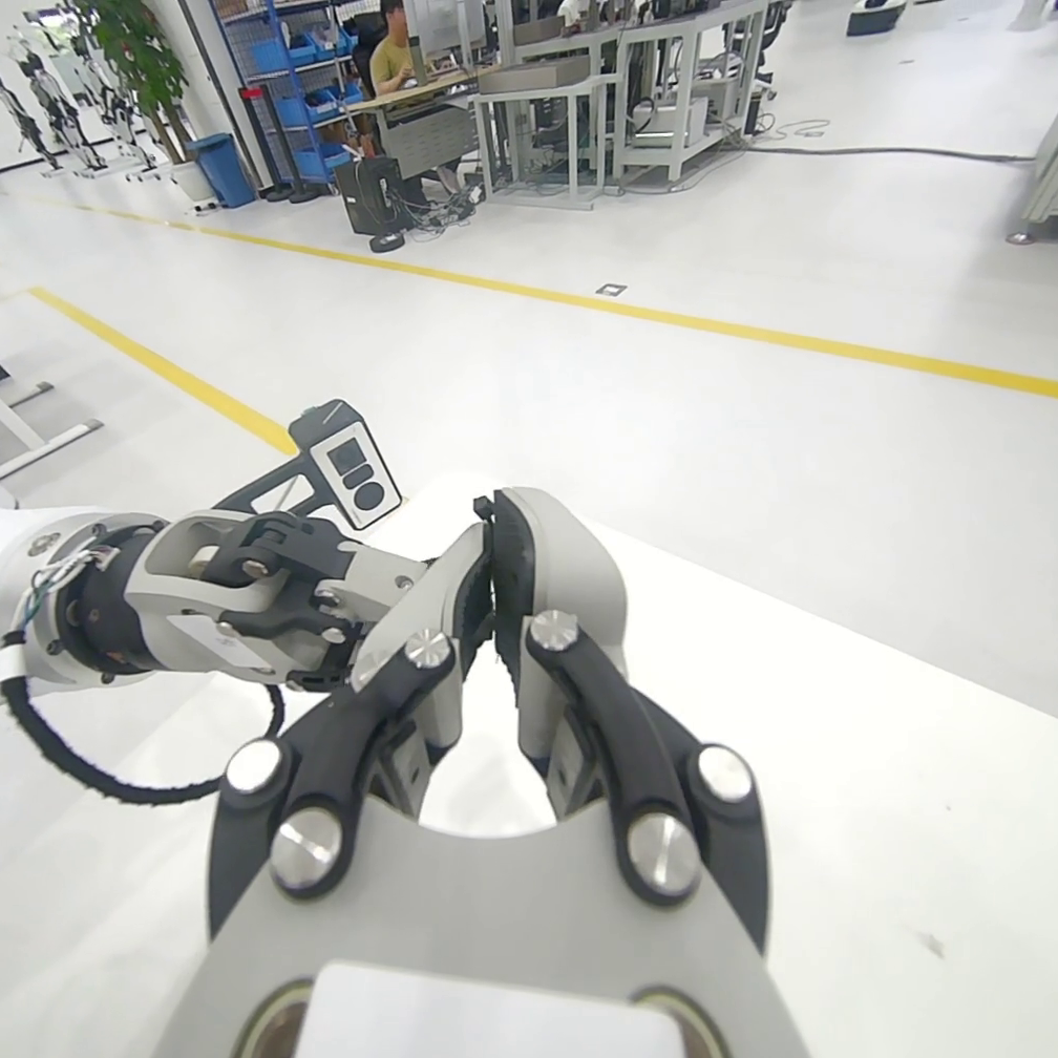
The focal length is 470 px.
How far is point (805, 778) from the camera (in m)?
0.327
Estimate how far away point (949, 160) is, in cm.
276.0
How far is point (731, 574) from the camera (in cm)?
121.1
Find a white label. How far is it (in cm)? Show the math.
Location: (386, 1037)
Endpoints: (301, 1035), (680, 1035)
Span in the image = 680 - 301 = 379 px
Physical span ≈ 3.4 cm
Distance = focal length * physical span / span in the image = 470 * 3.4 / 379 = 4.2 cm
